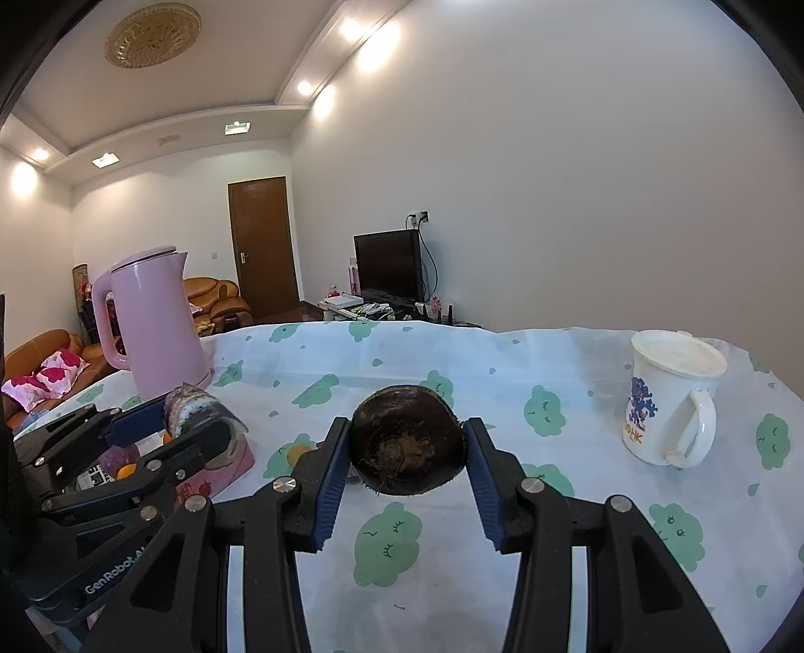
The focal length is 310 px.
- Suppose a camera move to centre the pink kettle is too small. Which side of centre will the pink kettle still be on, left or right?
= left
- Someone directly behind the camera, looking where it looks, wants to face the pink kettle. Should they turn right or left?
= left
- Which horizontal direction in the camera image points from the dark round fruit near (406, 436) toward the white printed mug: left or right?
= right
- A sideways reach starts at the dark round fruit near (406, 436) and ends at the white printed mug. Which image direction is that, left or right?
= right
